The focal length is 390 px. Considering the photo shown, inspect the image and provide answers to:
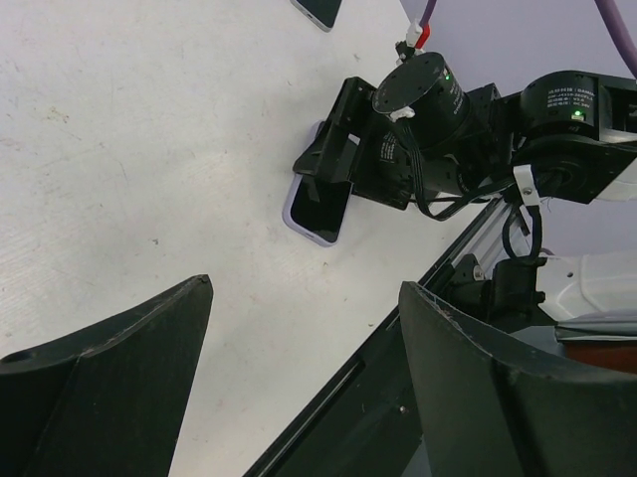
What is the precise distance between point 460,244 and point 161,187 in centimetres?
46.3

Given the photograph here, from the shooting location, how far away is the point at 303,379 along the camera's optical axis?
409 mm

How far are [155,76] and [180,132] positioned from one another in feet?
0.191

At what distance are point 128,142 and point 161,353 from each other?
0.296 metres

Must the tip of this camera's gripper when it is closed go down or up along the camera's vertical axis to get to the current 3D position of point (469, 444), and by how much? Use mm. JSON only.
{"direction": "down", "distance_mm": 25}

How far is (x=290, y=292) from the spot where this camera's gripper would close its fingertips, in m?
0.273

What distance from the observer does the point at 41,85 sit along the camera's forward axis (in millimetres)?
313

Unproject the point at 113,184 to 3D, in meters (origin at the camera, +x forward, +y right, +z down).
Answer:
(0.332, -0.173, -0.050)

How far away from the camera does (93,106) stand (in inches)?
13.11

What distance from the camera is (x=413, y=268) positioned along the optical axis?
546mm

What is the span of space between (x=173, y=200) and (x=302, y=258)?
14.9cm

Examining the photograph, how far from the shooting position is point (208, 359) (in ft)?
1.161

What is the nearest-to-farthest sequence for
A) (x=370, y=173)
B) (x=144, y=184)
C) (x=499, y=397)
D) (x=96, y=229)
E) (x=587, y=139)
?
1. (x=499, y=397)
2. (x=587, y=139)
3. (x=96, y=229)
4. (x=144, y=184)
5. (x=370, y=173)

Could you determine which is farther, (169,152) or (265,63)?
(265,63)

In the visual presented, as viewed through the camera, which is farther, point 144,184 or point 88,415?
point 144,184

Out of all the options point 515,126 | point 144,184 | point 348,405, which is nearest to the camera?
point 515,126

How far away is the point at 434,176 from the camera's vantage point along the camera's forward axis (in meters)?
0.312

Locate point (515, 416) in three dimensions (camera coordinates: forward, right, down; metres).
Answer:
(0.062, 0.032, 0.028)

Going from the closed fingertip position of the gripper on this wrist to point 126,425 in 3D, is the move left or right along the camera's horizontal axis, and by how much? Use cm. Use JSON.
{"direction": "left", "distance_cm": 3.8}

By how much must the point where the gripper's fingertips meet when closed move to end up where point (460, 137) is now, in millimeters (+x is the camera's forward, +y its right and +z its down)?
(123, 106, -91)

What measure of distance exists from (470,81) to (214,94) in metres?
0.491

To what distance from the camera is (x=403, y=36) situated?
0.641m

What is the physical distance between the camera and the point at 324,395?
42.3cm

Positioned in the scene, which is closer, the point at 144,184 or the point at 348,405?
the point at 144,184

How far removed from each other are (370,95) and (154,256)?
249mm

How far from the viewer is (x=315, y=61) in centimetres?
50.6

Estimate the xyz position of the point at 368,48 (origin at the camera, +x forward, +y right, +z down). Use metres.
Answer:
(0.580, 0.078, -0.291)
